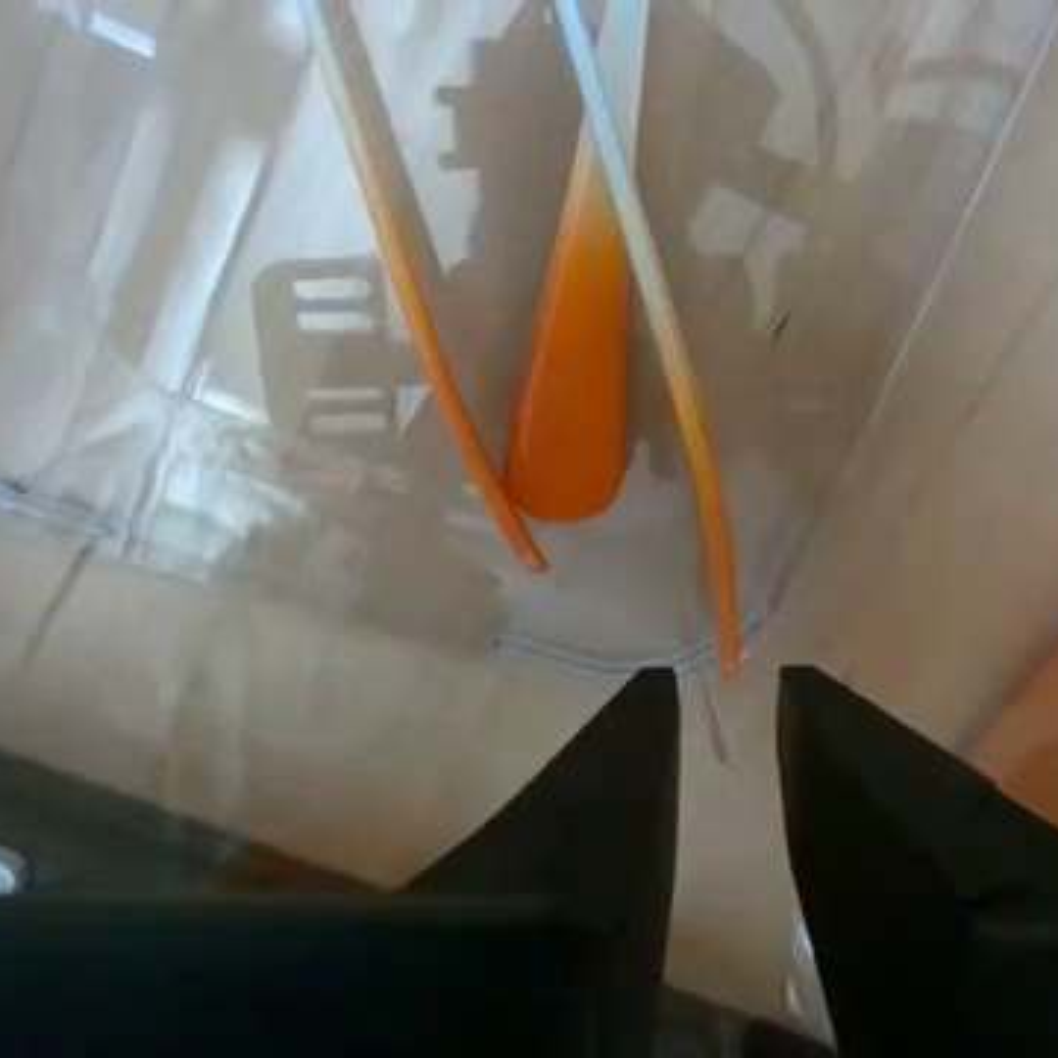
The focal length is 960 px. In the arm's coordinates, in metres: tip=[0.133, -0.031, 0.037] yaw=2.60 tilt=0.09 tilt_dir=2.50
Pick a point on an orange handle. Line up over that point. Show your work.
Orange handle: at (571, 442)
Where the gripper would land: (668, 547)
Gap right in the picture ≈ -0.016 m
Gap up in the picture ≈ 0.021 m
Picture right, in the arm's axes = (cos(yaw), sin(yaw)) = (cos(2.60), sin(2.60)) = (-0.857, 0.516)
Picture up, in the arm's axes = (-sin(yaw), cos(yaw)) = (-0.516, -0.857)
Move = gap right * picture right + gap up * picture up = -0.016 * (-0.857, 0.516) + 0.021 * (-0.516, -0.857) = (0.003, -0.026) m
New position = tip + move = (0.133, -0.031) + (0.003, -0.026) = (0.136, -0.057) m
Distance to move = sqrt(0.003^2 + (-0.026)^2) = 0.026 m
Lined up before moving (within 0.02 m)? 0.026 >= 0.02, so no
